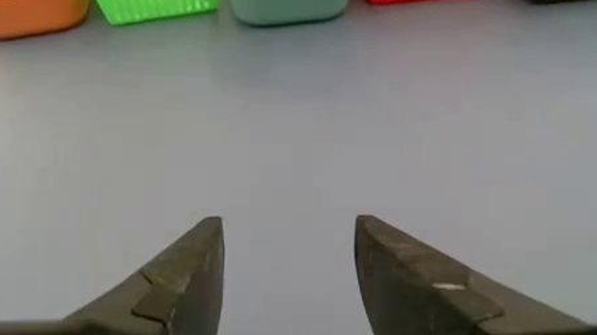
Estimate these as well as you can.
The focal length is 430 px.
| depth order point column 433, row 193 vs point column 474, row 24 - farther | Point column 474, row 24. |
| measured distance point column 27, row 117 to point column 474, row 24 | 12.2 inches. |
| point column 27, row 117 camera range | 10.0 inches. |
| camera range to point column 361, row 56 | 11.7 inches. |
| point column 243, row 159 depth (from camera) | 8.9 inches. |
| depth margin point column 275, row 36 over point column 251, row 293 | 5.9 inches. |
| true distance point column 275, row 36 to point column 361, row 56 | 2.6 inches. |
